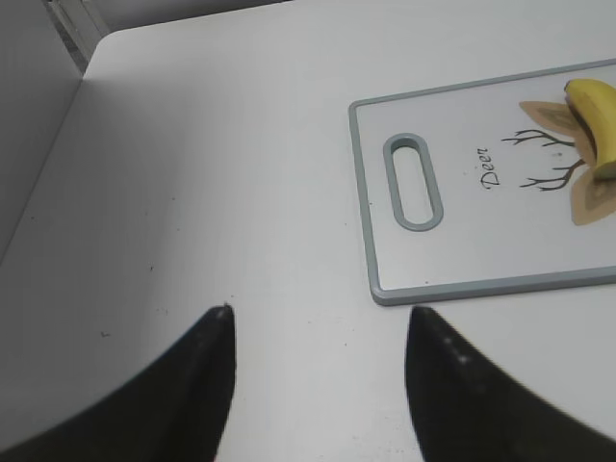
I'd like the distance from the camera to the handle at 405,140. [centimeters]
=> Around 43.8 cm.
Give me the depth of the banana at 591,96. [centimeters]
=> Around 39.9 cm.
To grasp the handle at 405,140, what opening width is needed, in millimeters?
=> Around 39 mm.
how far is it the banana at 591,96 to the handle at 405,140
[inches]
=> Around 6.1 in.
